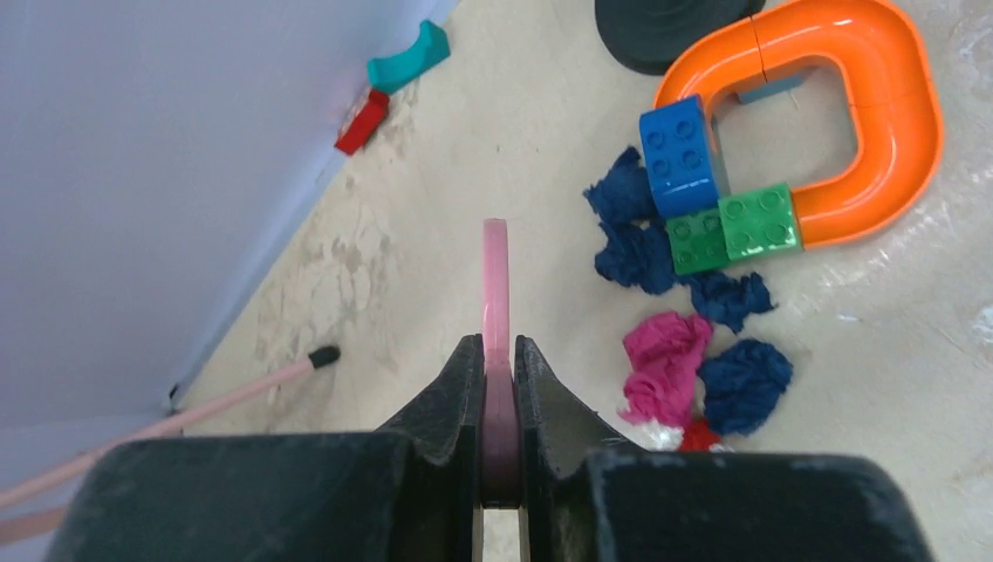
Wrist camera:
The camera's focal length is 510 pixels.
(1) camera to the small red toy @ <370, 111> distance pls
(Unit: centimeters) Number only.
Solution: 45.9
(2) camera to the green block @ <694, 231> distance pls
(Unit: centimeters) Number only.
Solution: 27.8
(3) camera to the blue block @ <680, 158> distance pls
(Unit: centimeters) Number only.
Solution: 26.4
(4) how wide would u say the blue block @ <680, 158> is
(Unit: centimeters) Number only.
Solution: 3.3
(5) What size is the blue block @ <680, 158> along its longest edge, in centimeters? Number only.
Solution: 5.8
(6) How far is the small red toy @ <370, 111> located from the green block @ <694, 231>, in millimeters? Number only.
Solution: 317
